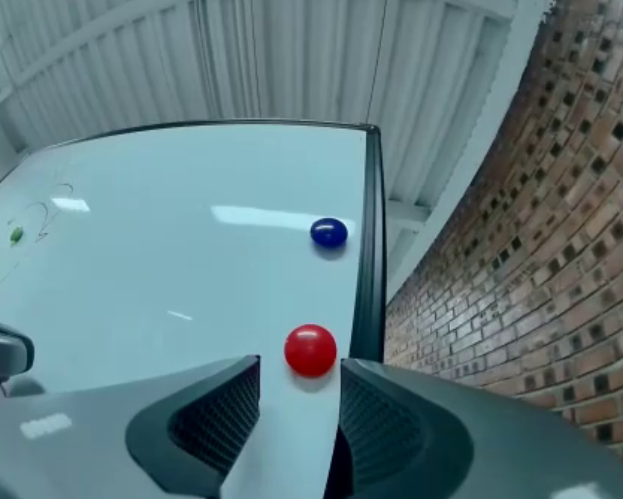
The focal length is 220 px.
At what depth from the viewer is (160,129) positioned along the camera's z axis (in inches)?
12.64

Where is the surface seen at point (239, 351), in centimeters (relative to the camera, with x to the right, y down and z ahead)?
(-4.2, 6.1, 12.3)

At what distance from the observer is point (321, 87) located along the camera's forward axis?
125.2 cm

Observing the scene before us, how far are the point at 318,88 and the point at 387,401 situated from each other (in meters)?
1.60

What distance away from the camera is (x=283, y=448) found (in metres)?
0.10

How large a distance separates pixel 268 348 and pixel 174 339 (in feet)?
0.19

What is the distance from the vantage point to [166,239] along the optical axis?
0.15m

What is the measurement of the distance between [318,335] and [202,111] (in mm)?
1924

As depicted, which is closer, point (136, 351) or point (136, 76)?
point (136, 351)

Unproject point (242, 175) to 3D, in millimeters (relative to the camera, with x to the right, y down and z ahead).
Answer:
(-66, -71, 206)

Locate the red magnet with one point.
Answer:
(311,350)

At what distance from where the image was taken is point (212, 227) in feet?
0.53

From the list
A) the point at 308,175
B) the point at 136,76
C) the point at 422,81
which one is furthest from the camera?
the point at 136,76

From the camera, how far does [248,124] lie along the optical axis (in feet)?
0.99

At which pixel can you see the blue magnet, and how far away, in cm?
(329, 233), 17.5 cm

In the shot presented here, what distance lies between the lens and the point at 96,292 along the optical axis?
0.435ft

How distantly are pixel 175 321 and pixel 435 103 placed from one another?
165.1 cm

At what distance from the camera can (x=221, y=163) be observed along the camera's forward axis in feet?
0.72

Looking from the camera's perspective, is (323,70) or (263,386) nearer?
(263,386)
